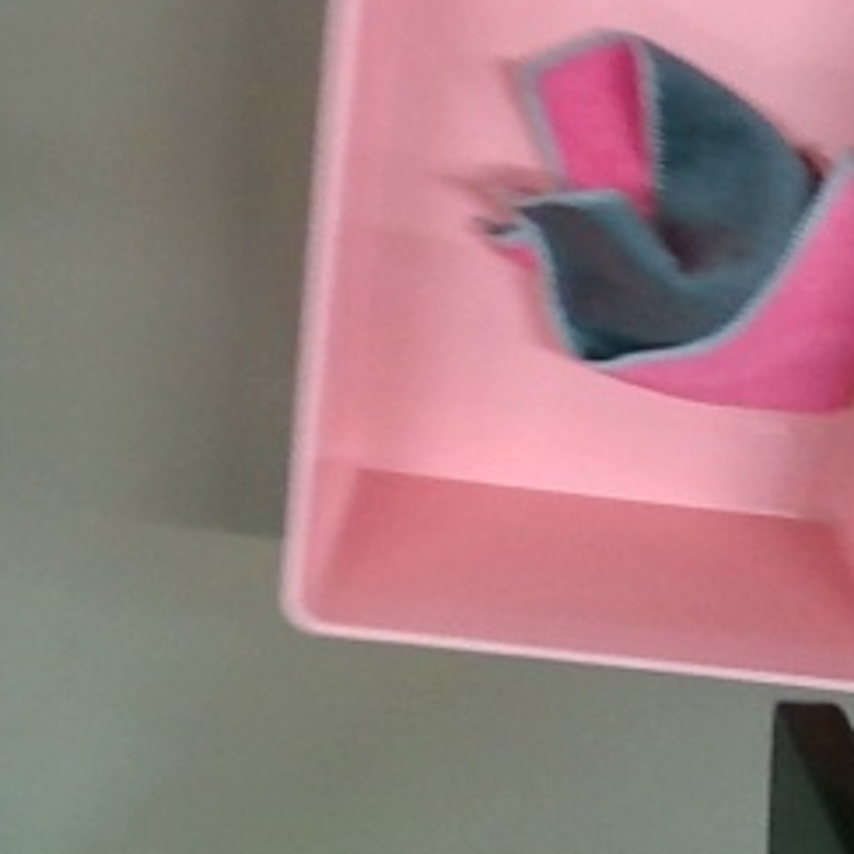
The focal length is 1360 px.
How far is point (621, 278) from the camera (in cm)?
52.0
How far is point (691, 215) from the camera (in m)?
0.522
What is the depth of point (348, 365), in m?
0.552
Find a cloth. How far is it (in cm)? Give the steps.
Location: (698, 236)
Endpoints: (609, 371), (755, 108)
Apparent size = sqrt((755 - 609)^2 + (371 - 108)^2) = 301 px
Actual size: about 11.7 cm
Depth = focal length * actual size / apparent size = 1360 * 11.7 / 301 = 52.9 cm
